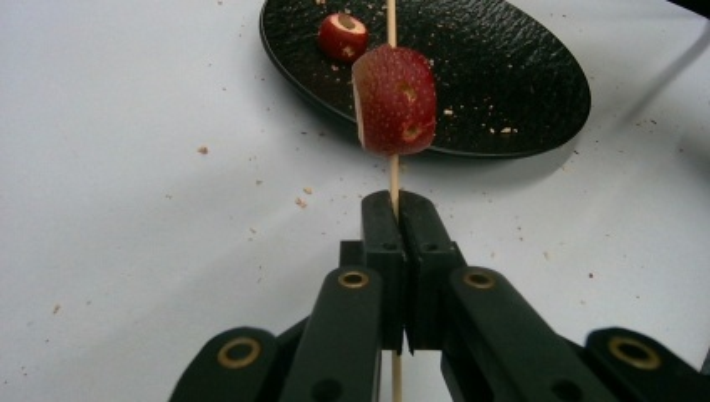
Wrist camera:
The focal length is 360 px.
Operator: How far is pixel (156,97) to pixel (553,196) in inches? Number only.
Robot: 8.5
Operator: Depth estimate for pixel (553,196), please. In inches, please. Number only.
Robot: 7.6
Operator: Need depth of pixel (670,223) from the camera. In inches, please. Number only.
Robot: 7.7
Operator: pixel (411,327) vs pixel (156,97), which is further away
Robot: pixel (156,97)
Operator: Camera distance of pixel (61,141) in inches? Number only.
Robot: 6.4
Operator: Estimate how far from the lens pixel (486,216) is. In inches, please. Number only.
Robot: 7.0
